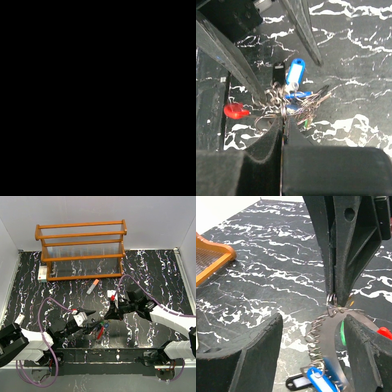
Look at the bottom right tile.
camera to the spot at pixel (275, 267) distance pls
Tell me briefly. 42.0 cm.
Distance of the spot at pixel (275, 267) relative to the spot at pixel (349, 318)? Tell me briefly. About 31.7 cm apart.
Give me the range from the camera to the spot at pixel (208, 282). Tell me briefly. About 43.0 cm.
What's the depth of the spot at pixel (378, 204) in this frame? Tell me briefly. 13.7 cm, roughly.
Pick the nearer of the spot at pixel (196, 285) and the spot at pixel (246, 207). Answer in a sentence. The spot at pixel (196, 285) is closer to the camera.
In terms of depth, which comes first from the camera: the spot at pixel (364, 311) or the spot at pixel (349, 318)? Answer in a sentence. The spot at pixel (349, 318) is nearer the lens.
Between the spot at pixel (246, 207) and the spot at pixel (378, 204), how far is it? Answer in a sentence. It comes to 72.2 cm.
